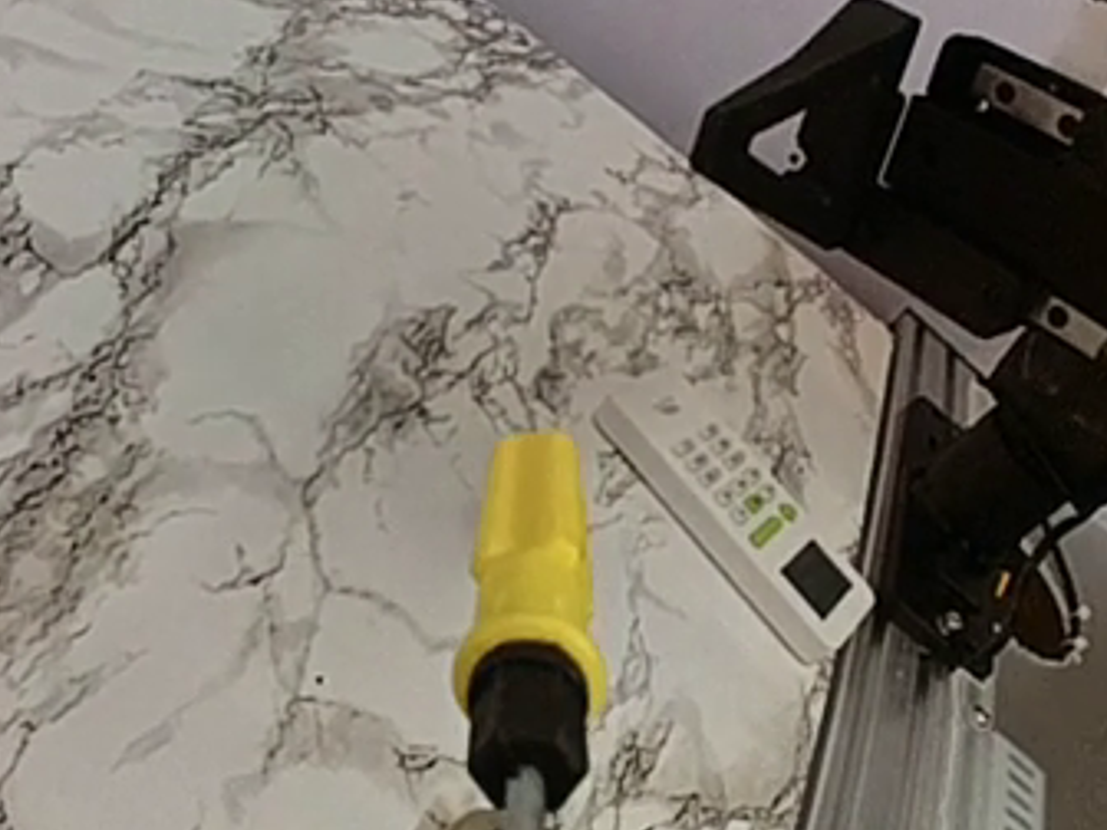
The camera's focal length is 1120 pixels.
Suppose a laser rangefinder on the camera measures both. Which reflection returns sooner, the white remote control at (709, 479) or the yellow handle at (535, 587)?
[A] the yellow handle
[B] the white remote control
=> [A]
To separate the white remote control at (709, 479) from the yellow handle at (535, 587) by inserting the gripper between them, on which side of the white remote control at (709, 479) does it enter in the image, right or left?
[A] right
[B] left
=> [B]
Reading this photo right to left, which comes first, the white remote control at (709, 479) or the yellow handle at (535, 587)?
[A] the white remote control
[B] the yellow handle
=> [A]
